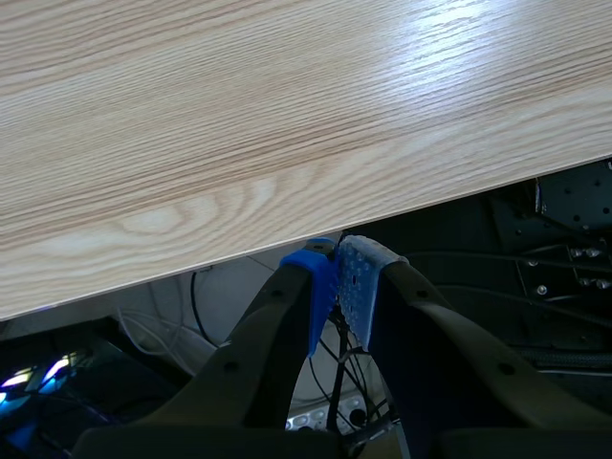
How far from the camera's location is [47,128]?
207 millimetres

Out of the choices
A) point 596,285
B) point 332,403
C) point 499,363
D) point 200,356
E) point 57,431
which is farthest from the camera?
point 200,356

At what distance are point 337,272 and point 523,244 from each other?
13.68 inches

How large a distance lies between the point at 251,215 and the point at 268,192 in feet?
0.049

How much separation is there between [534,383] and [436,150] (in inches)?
5.78

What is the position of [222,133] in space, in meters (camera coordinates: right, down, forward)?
(-0.046, -0.055, 0.198)

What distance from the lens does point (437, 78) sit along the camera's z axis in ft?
0.624

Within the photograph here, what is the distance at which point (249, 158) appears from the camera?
0.644 feet

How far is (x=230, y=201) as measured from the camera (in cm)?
19.6

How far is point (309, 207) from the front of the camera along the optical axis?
0.192 meters

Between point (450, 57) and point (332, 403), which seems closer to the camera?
point (450, 57)

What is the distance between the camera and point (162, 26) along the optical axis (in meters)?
0.205

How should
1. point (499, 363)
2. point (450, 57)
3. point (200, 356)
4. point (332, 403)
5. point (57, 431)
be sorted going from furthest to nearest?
point (200, 356) > point (57, 431) > point (332, 403) > point (450, 57) > point (499, 363)

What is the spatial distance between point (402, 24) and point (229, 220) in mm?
136

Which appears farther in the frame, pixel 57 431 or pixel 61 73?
pixel 57 431

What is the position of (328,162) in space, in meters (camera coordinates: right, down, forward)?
(0.010, -0.038, 0.193)

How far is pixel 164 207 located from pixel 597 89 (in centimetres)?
22.6

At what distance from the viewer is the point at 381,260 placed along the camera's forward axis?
0.339ft

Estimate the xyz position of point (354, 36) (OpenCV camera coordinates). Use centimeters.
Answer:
(2.4, -10.5, 19.5)

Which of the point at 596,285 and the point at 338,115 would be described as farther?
the point at 596,285

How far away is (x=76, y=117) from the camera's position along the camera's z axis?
0.206 metres

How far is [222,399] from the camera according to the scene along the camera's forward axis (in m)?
0.058
